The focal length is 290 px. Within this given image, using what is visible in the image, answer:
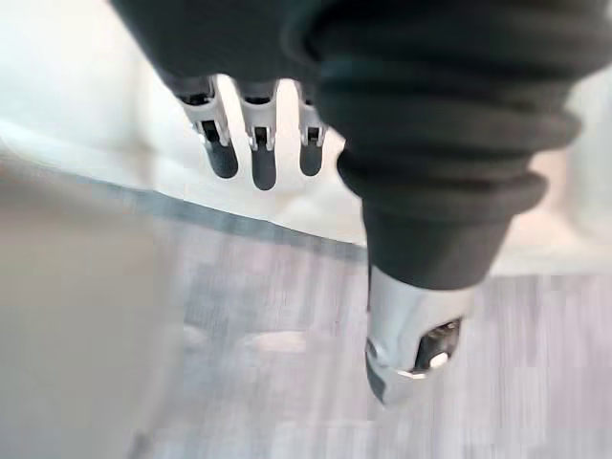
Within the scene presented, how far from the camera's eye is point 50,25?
0.207 metres

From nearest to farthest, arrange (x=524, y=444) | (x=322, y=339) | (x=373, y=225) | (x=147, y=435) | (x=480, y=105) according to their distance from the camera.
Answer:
(x=480, y=105)
(x=373, y=225)
(x=147, y=435)
(x=322, y=339)
(x=524, y=444)

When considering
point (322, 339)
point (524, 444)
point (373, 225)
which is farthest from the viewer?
point (524, 444)

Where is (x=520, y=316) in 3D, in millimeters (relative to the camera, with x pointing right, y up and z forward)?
(615, -238, 868)

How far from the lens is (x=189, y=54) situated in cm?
6.8

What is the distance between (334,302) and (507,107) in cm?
59.1

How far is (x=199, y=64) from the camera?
0.233ft

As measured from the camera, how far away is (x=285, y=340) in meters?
0.558

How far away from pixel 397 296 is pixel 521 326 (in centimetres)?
101.5

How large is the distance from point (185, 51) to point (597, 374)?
1.470 m

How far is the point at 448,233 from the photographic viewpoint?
63 mm

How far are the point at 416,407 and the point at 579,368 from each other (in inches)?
27.46

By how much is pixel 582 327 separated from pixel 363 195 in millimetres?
1346

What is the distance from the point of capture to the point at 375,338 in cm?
8.7

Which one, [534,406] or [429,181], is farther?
[534,406]

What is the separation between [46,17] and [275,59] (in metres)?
0.257

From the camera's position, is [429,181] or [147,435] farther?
[147,435]

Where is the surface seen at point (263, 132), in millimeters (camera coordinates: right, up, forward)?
(-27, 55, 154)

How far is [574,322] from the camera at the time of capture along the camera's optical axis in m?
0.980

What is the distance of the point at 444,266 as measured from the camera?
68 millimetres

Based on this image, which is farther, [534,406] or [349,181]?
[534,406]

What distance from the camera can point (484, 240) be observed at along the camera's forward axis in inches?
2.54

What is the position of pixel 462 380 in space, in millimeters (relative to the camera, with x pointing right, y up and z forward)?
(377, -367, 742)
